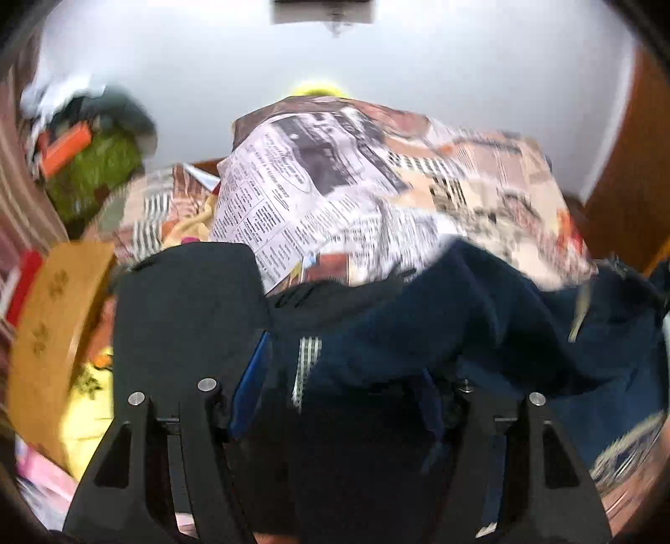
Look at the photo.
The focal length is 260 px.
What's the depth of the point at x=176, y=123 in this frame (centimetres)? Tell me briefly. The point at x=176, y=123 sits about 95.7 cm away.
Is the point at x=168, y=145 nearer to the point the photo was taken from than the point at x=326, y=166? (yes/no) No.
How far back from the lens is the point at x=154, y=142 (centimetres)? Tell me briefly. Close to 100.5 cm.
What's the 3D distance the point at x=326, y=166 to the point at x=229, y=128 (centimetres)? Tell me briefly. approx 103.1 cm
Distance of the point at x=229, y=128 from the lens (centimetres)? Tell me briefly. About 104.8 cm from the camera.
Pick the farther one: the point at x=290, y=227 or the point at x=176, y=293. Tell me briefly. I think the point at x=290, y=227.
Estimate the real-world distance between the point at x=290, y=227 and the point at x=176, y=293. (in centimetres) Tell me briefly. Looks like 14.9 cm.
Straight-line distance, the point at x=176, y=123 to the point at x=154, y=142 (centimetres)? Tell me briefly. Approximately 19.0 cm.
